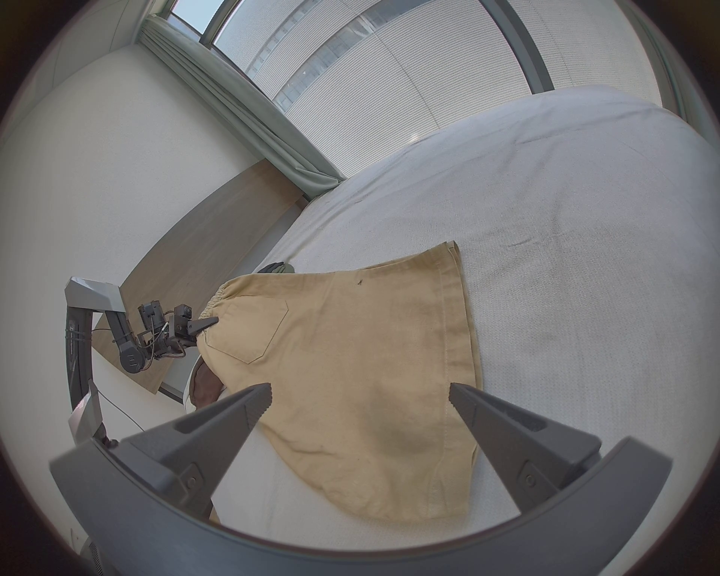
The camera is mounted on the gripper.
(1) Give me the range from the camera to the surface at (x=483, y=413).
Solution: 6.2 cm
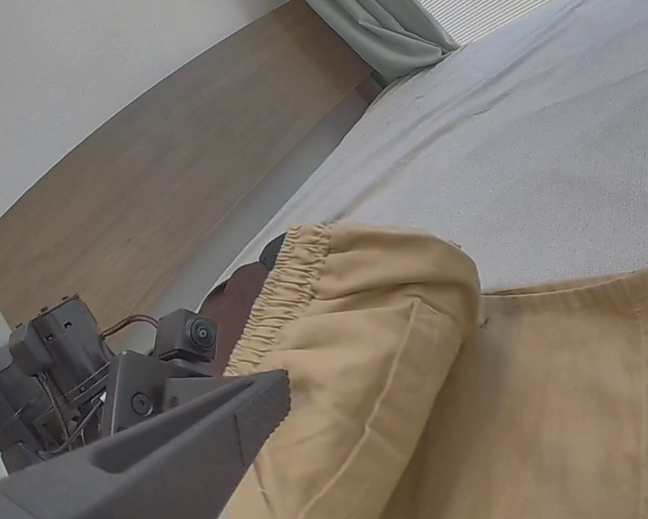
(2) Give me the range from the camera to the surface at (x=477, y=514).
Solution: 19.5 cm
